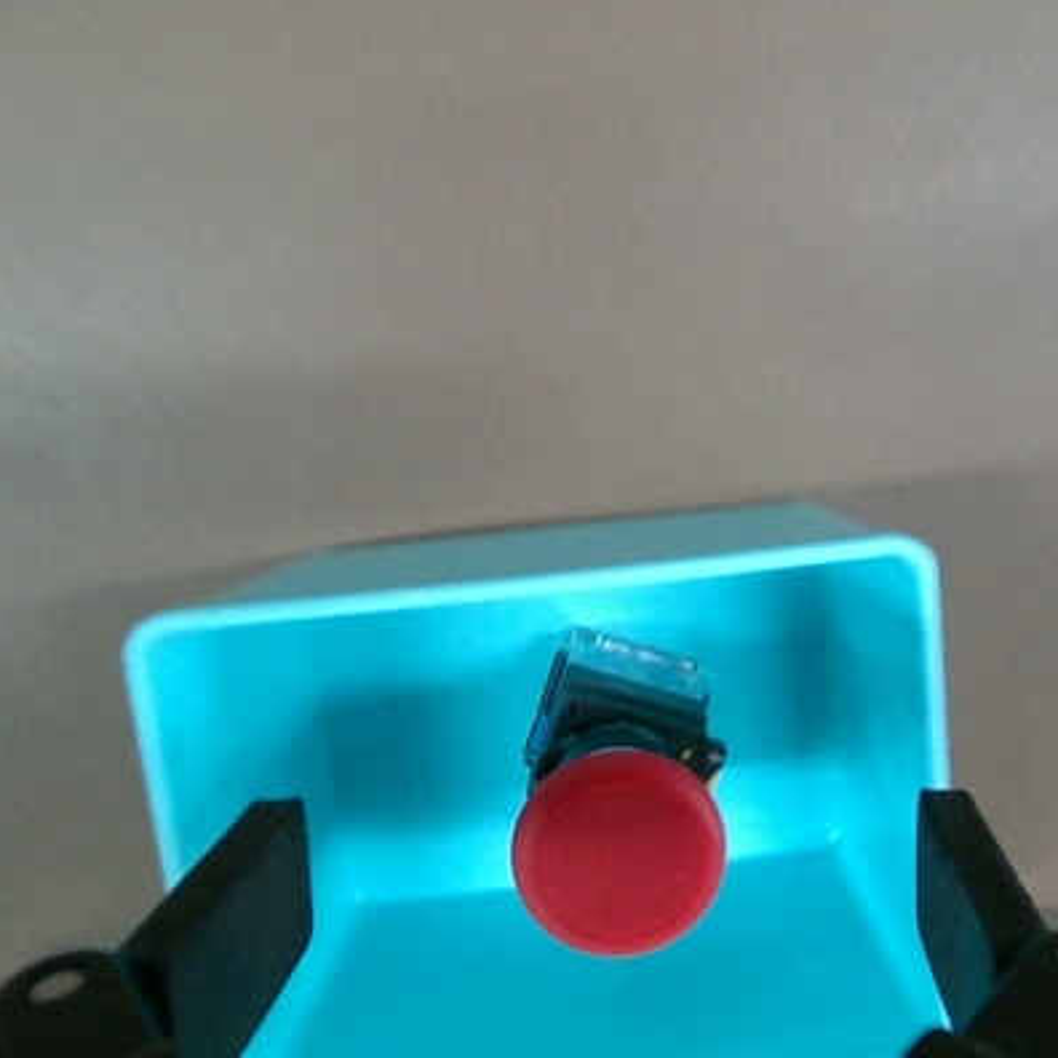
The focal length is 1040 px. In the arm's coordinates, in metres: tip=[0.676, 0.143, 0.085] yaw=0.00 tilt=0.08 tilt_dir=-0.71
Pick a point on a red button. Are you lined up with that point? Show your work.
Red button: at (618, 850)
Where the gripper would land: (619, 771)
Gap right in the picture ≈ 0.000 m
Gap up in the picture ≈ -0.013 m
Picture right, in the arm's axes = (cos(yaw), sin(yaw)) = (cos(0.00), sin(0.00)) = (1.000, 0.000)
Picture up, in the arm's axes = (-sin(yaw), cos(yaw)) = (0.000, 1.000)
Move = gap right × picture right + gap up × picture up = 0.000 × (1.000, 0.000) + (-0.013) × (0.000, 1.000) = (0.000, -0.013) m
New position = tip + move = (0.676, 0.143) + (0.000, -0.013) = (0.676, 0.130) m
Length of the move = √(0.000² + (-0.013)²) = 0.013 m
Lined up (within 0.02 m)? 0.013 < 0.02, so yes
